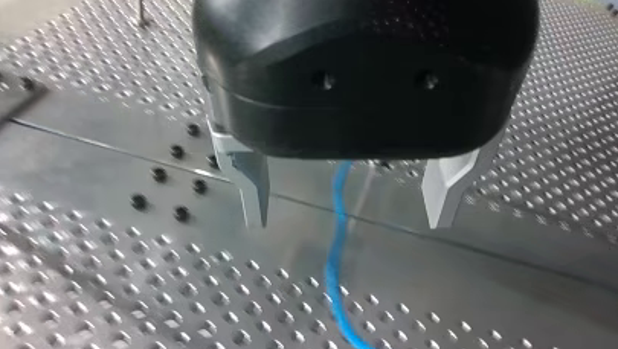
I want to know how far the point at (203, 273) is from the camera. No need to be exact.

Close to 29 centimeters.

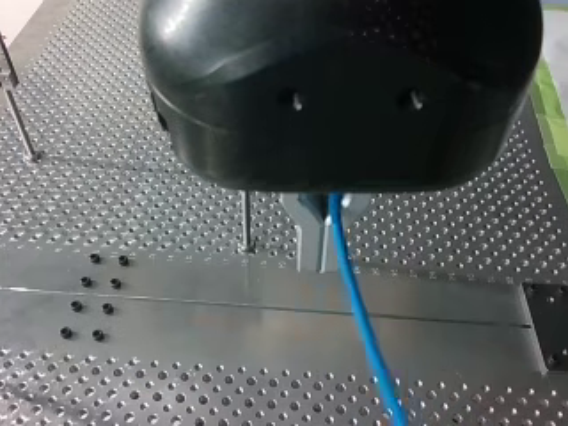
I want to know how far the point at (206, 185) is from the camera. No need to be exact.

Close to 65 centimeters.

